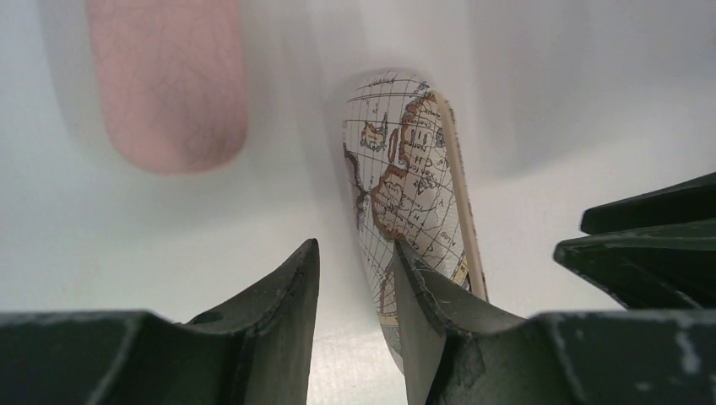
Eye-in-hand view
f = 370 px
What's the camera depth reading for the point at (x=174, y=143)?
0.160 m.
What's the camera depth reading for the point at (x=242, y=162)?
0.199 m.
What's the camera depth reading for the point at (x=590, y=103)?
0.256 m.
